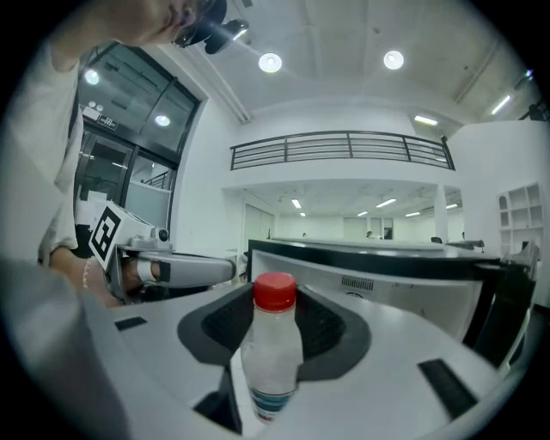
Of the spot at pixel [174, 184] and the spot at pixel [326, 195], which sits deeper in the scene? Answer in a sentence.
That would be the spot at pixel [326, 195].
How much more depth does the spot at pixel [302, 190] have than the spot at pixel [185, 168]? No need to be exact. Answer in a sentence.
The gap is 147cm.
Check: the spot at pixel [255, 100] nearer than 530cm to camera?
yes
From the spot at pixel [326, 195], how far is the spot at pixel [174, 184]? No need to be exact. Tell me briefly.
Looks like 409cm.
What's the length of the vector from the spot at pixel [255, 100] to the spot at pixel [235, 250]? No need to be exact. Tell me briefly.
Approximately 464cm.
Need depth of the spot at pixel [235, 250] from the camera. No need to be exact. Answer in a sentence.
I'd estimate 391cm.
